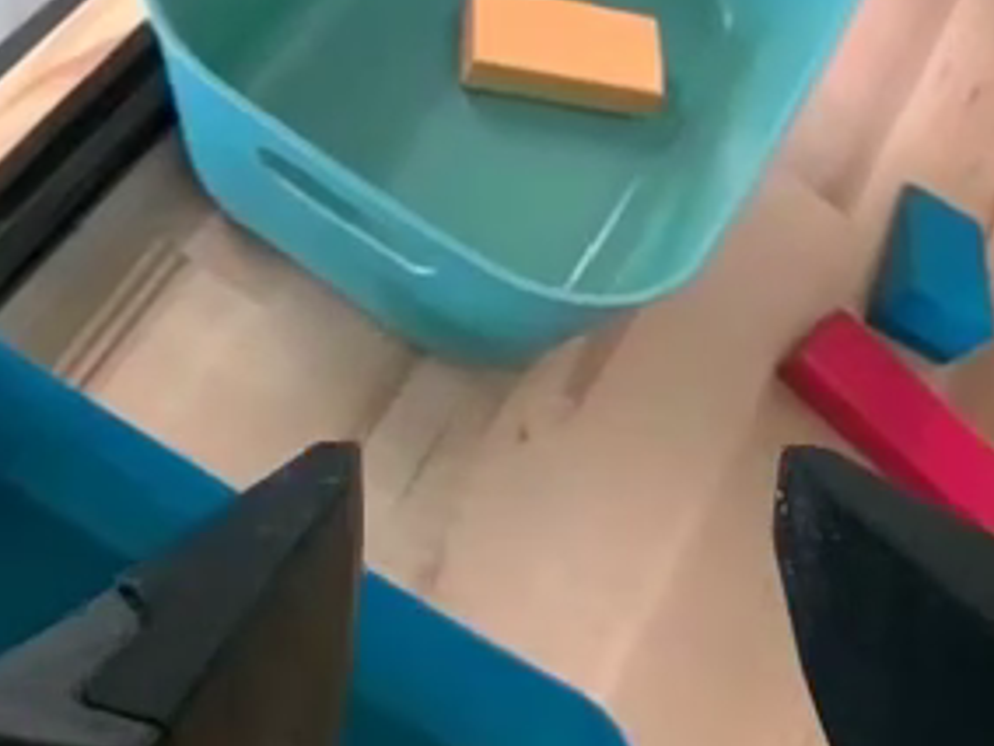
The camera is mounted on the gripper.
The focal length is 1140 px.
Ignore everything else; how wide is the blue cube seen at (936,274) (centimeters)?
3.5
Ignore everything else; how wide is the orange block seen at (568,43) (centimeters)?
3.2
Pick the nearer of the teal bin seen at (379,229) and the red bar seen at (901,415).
teal bin
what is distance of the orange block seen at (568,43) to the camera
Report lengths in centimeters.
34.4
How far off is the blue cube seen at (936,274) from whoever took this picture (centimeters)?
34.4
